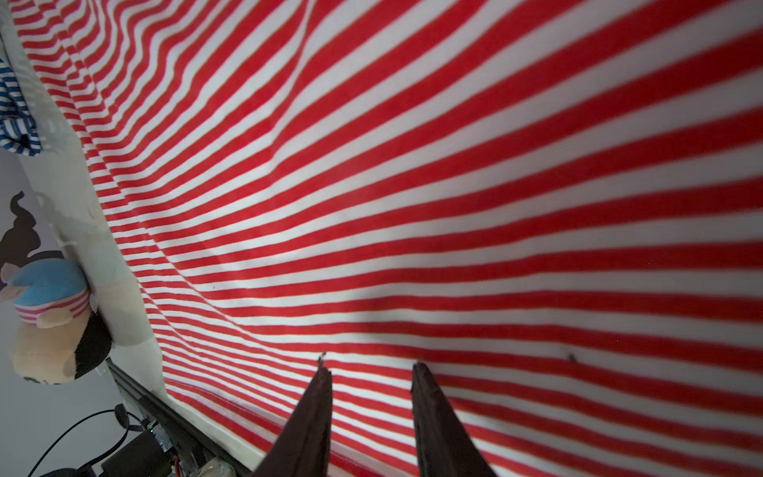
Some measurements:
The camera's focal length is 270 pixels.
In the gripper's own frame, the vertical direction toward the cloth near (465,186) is up.
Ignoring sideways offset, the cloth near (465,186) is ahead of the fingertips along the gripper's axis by 0.7cm.
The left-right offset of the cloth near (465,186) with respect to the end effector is 2.6cm right.
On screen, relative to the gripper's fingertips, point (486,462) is lower.
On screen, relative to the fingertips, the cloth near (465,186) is higher.
